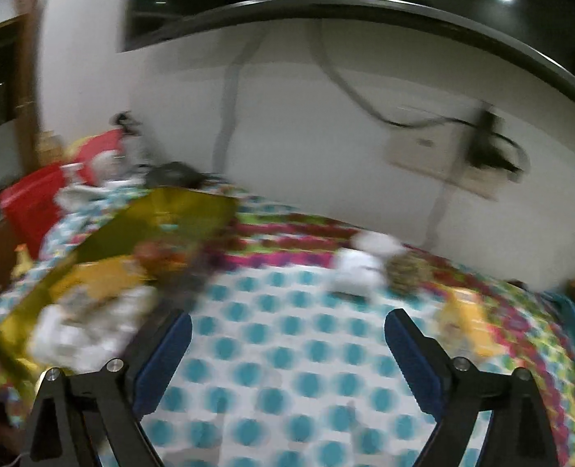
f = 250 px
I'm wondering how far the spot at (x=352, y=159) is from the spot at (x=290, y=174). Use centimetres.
11.1 cm.

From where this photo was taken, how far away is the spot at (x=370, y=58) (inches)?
10.6 in.

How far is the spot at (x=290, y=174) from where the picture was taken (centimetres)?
41.8 cm.

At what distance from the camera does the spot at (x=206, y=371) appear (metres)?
0.189 m.

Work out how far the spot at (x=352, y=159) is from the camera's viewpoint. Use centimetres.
35.6 cm.

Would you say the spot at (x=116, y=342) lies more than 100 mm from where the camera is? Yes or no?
Yes.

